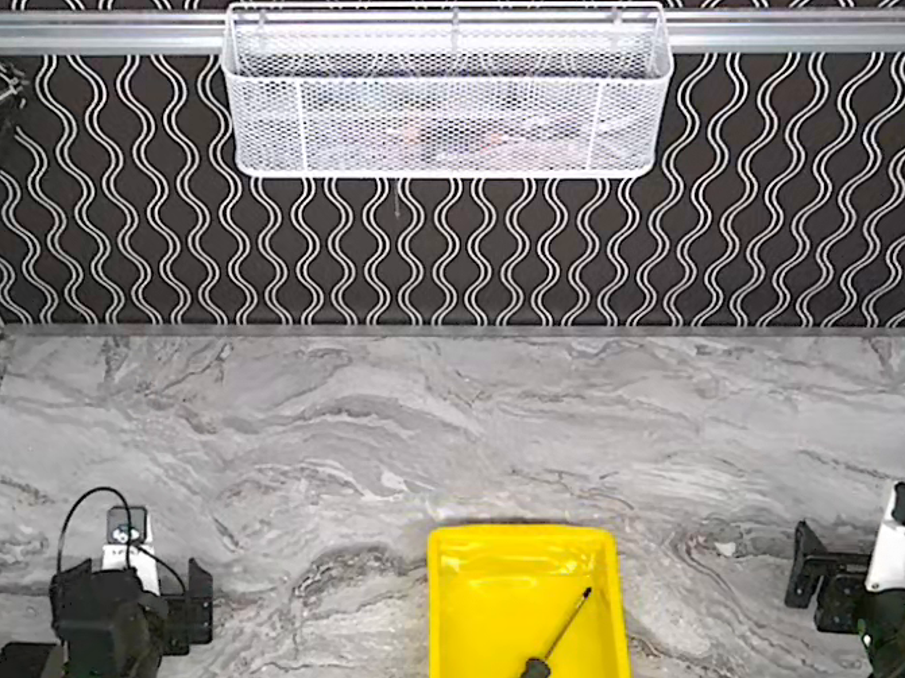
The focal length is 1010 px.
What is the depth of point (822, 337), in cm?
123.4
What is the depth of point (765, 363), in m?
1.20
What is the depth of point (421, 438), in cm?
113.5
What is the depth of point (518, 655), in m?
0.95
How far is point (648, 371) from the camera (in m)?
1.20
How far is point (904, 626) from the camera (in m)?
0.72
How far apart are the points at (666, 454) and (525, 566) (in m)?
0.23
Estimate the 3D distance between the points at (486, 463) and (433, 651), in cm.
27.7
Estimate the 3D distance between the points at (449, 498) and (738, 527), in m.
0.30
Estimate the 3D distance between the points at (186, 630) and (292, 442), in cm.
29.7
